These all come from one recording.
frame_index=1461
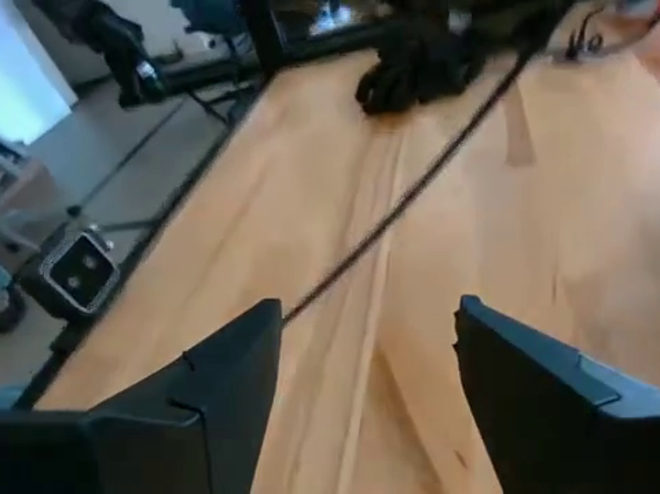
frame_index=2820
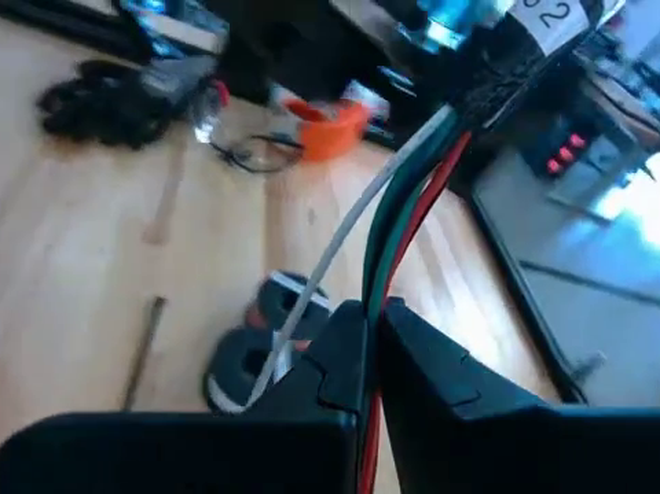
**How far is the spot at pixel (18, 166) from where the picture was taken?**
About 36.8 cm

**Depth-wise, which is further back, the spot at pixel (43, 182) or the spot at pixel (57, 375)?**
The spot at pixel (43, 182)

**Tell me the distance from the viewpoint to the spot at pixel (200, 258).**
About 38.6 cm

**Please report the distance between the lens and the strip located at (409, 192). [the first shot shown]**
About 29.3 cm

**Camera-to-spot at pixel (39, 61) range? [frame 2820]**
About 45.5 cm

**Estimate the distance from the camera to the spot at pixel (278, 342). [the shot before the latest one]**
About 9.7 cm

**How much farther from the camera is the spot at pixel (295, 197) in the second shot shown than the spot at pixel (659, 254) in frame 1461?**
29.2 cm

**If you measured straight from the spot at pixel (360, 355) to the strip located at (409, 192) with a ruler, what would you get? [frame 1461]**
About 12.5 cm

